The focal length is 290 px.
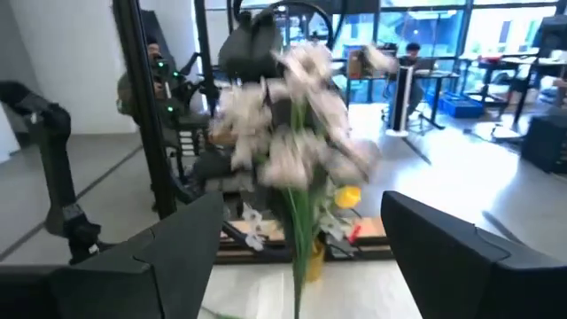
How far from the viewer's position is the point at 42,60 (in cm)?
379.1

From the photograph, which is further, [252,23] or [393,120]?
[393,120]

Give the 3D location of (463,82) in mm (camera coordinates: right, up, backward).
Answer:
(2794, 1133, -4384)

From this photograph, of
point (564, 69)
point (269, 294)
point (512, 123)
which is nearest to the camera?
point (269, 294)

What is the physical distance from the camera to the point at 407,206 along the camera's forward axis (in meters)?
0.090

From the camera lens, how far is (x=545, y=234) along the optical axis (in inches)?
77.67

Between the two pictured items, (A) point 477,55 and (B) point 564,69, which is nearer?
(B) point 564,69

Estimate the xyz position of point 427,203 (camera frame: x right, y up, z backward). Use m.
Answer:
(1.214, -0.391, -2.392)

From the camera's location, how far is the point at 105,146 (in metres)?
3.863

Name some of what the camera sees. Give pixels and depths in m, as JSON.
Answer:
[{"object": "spray", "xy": [297, 133], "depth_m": 0.243}]

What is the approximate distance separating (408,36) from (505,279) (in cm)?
510.1

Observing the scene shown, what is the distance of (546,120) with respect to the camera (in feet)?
9.019

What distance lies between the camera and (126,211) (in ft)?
8.101

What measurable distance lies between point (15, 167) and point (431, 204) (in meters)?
4.601

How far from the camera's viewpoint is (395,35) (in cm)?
441.4

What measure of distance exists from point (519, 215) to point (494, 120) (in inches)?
100.71

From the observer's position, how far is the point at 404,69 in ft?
11.841

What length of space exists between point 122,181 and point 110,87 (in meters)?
1.717
